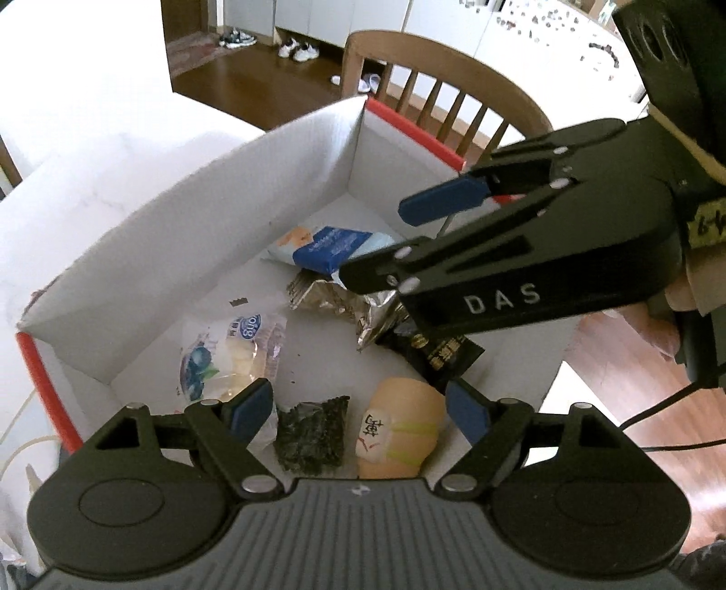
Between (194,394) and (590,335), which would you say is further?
(590,335)

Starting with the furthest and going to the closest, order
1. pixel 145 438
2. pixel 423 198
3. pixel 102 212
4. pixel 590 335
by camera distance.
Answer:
pixel 590 335 > pixel 102 212 > pixel 423 198 > pixel 145 438

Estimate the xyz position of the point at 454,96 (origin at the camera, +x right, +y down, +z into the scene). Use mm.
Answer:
(489, -1069, 1474)

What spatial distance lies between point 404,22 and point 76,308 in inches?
76.32

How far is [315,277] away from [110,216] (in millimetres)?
229

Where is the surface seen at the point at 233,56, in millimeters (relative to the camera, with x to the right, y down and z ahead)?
(-899, -1750, 1811)

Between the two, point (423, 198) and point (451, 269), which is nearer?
point (451, 269)

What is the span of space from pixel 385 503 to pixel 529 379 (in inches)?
5.76

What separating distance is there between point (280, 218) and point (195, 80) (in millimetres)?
2139

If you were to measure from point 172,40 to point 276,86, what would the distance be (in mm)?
1367

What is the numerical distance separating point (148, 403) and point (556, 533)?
0.244m

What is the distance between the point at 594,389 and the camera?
116.3 centimetres

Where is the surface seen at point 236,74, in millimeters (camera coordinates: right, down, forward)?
(-783, -1458, 1694)

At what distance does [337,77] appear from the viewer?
1720 millimetres

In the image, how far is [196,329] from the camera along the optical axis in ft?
0.606

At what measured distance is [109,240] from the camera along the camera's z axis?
136 millimetres

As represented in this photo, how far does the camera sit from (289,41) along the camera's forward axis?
1792 millimetres

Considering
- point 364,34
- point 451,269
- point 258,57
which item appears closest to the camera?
point 451,269

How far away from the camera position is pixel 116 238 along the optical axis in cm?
14.0

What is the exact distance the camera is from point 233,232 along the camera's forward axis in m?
0.222

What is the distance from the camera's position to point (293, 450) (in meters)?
0.191

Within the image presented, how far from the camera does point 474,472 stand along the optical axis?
6.3 cm

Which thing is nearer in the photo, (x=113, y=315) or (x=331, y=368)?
(x=113, y=315)
